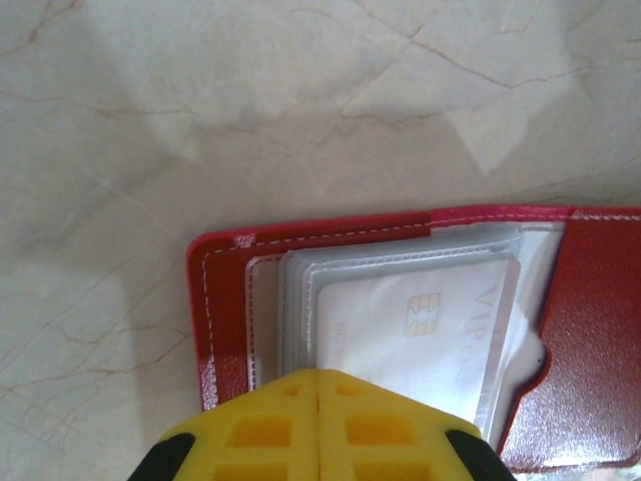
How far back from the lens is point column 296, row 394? 8 cm
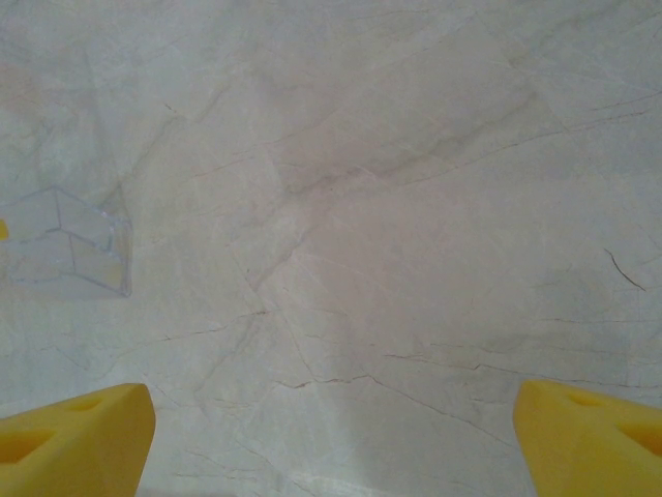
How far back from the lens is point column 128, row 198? 36 cm
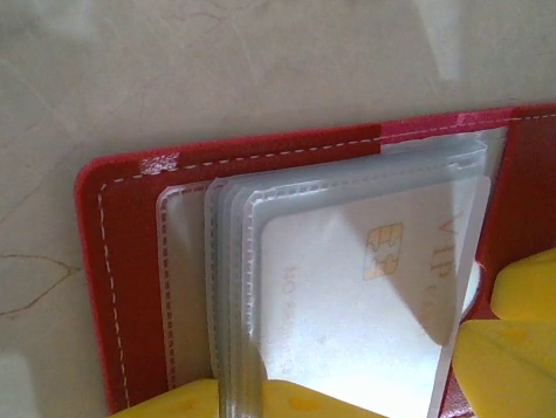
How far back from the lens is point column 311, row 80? 9 cm
